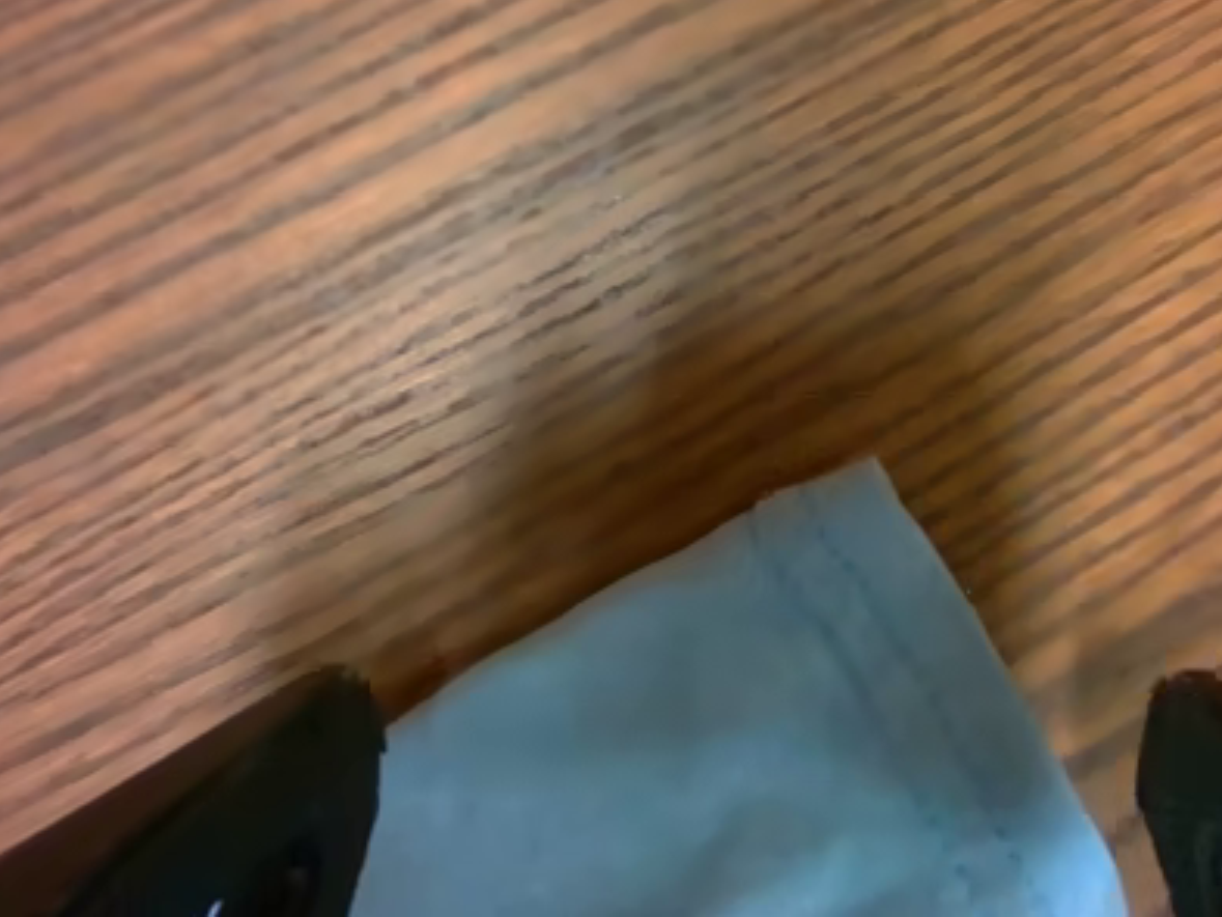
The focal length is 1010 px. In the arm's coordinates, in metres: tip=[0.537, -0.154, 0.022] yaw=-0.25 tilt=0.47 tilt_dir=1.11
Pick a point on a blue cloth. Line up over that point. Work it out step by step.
Blue cloth: at (750, 747)
Where the gripper would land: (738, 661)
Offset right in the image: about 0.002 m
Offset up in the image: about -0.010 m
Image right, in the arm's axes = (cos(yaw), sin(yaw)) = (cos(-0.25), sin(-0.25)) = (0.969, -0.247)
Image up, in the arm's axes = (-sin(yaw), cos(yaw)) = (0.247, 0.969)
Move = offset right * image right + offset up * image up = 0.002 * (0.969, -0.247) + (-0.010) * (0.247, 0.969) = (-0.001, -0.010) m
New position = tip + move = (0.537, -0.154) + (-0.001, -0.010) = (0.536, -0.164) m
Distance to move = sqrt((-0.001)^2 + (-0.010)^2) = 0.010 m
Lined up already (within 0.02 m)? 0.010 < 0.02, so yes
